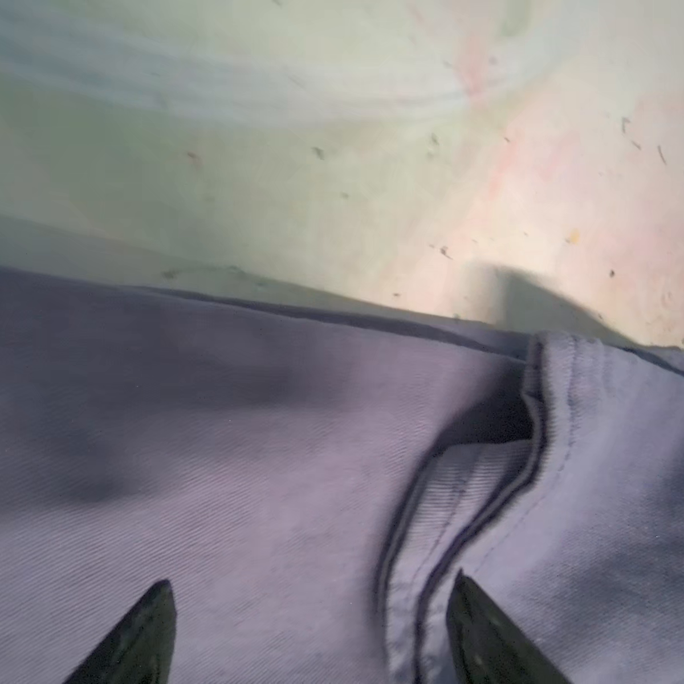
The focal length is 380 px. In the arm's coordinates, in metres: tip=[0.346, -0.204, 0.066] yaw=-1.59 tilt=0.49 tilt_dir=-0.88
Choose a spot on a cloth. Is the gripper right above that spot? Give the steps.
Cloth: at (45, 443)
Spot straight below the gripper: (270, 490)
Error right in the image ~ -0.066 m
Error up in the image ~ 0.024 m
Image right, in the arm's axes = (cos(yaw), sin(yaw)) = (cos(-1.59), sin(-1.59)) = (-0.019, -1.000)
Image up, in the arm's axes = (-sin(yaw), cos(yaw)) = (1.000, -0.019)
Move = error right * image right + error up * image up = -0.066 * (-0.019, -1.000) + 0.024 * (1.000, -0.019) = (0.025, 0.066) m
Goal = tip + move = (0.346, -0.204) + (0.025, 0.066) = (0.371, -0.138) m
Length of the move = sqrt(0.025**2 + 0.066**2) = 0.071 m
Lined up (within 0.02 m)? 0.071 >= 0.02, so no
